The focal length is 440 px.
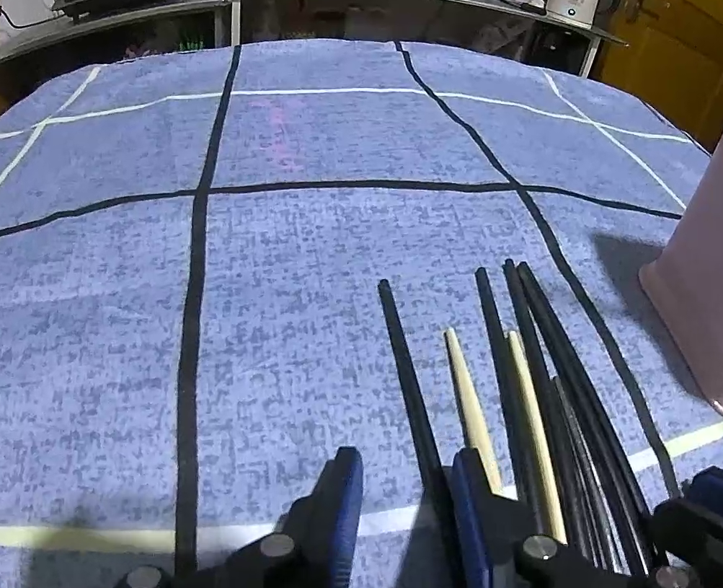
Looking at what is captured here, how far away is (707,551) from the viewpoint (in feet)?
0.258

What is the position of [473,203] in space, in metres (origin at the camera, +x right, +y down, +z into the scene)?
(0.057, -0.048, 0.220)

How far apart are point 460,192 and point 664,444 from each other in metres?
0.157

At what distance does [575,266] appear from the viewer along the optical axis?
0.195 m

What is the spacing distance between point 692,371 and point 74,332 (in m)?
0.261

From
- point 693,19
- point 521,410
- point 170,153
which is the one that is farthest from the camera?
point 693,19

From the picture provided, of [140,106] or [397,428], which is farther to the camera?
[140,106]

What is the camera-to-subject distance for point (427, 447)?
0.128 meters

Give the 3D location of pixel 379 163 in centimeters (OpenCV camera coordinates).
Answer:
(0.9, -7.3, 23.9)

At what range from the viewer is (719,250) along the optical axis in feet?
0.486

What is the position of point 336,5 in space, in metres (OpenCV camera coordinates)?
(-0.098, -0.920, 1.194)

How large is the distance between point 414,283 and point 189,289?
8.9cm

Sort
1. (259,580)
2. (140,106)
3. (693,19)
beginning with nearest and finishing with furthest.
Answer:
(259,580)
(140,106)
(693,19)

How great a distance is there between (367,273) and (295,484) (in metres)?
0.090

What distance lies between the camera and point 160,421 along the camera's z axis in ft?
0.413

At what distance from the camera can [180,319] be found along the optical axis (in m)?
0.154

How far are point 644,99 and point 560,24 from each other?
57.1cm

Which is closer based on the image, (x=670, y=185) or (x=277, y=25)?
(x=670, y=185)

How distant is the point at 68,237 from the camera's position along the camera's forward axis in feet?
0.592

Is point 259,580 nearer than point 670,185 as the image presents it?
Yes

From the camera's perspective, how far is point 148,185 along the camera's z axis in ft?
0.696

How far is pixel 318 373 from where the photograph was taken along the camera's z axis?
14.4 centimetres

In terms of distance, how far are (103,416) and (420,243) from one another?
145mm
